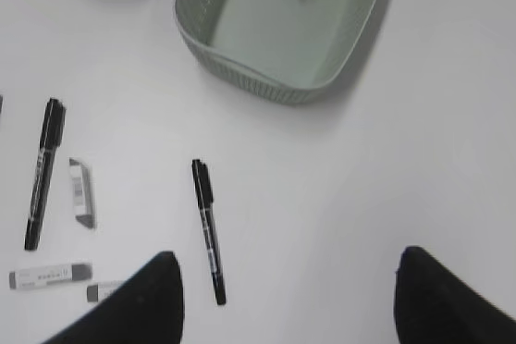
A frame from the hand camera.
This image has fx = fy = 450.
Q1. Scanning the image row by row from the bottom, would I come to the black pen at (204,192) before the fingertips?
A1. No.

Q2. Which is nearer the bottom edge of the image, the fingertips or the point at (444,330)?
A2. The point at (444,330) is nearer the bottom of the image than the fingertips.

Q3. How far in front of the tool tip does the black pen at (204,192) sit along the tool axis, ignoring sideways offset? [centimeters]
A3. 28.2 centimeters in the pointing direction.

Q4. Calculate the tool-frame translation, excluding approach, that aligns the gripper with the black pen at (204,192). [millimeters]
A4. Move the gripper 76 millimeters left and 104 millimeters down.

